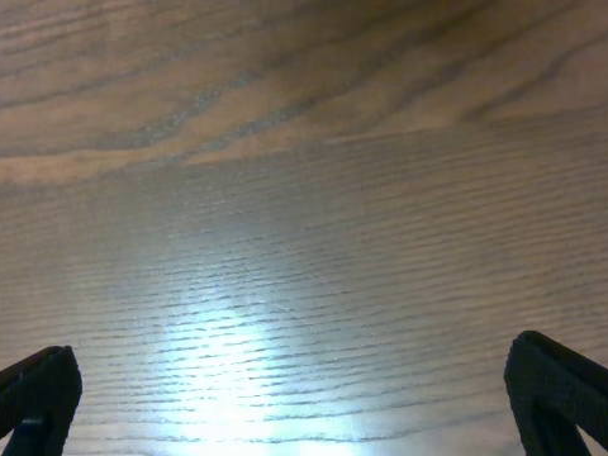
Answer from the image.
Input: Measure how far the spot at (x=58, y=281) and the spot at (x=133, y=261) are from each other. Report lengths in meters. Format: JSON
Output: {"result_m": 0.050}
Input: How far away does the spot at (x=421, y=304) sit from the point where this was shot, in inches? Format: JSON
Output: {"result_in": 8.6}
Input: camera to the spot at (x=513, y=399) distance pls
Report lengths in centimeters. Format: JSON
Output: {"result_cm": 9.3}
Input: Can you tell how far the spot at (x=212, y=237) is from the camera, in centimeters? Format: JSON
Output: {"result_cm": 22.1}
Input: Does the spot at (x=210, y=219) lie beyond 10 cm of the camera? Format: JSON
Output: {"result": true}
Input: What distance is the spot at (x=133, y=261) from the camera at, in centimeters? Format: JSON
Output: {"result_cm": 22.6}
